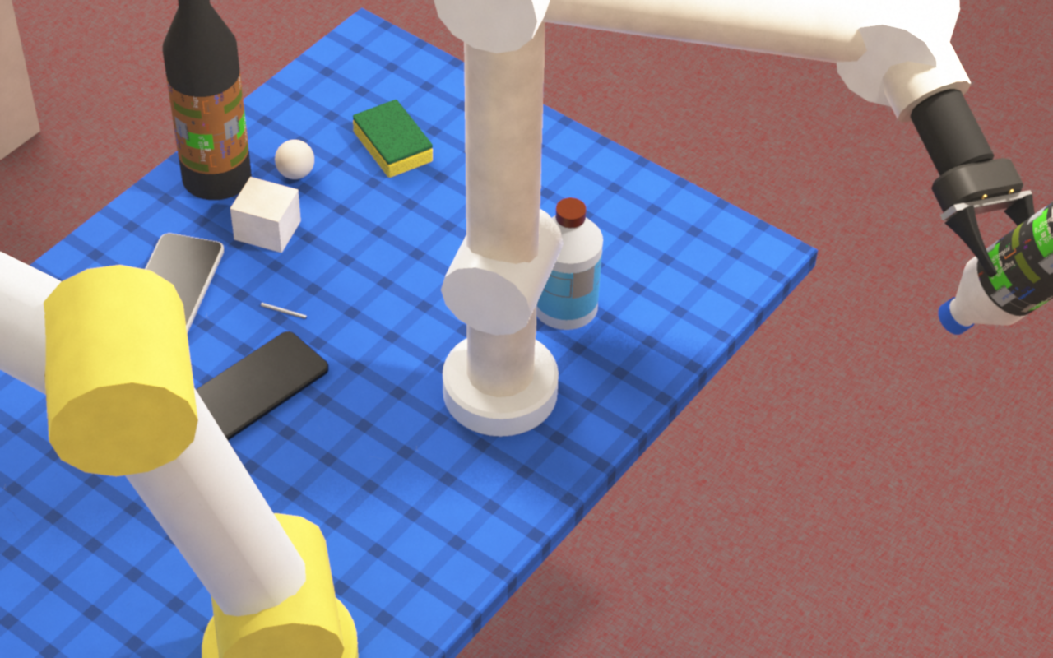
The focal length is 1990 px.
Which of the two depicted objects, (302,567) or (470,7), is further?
(302,567)

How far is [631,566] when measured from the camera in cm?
277.1

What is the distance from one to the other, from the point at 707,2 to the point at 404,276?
23.28 inches

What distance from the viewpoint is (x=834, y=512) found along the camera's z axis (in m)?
2.840

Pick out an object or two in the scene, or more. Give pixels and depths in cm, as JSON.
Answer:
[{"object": "ball", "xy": [294, 159], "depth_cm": 214.6}, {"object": "sponge", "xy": [392, 138], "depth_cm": 218.5}]

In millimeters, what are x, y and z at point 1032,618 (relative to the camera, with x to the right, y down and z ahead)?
(695, 398, 2729)

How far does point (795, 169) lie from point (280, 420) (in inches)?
61.12

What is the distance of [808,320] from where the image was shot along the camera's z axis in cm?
308.0

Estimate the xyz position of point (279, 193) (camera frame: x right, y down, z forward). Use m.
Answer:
(-0.261, -0.143, 2.096)

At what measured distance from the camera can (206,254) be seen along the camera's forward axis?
2089 millimetres

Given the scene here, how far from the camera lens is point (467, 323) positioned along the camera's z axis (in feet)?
6.057

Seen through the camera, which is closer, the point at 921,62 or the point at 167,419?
the point at 167,419

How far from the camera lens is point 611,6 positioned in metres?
1.586

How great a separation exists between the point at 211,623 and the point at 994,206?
0.766 metres

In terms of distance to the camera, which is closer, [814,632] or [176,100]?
[176,100]

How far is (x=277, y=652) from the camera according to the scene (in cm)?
165.7

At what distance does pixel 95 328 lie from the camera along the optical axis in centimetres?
139.8

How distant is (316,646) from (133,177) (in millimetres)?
1735
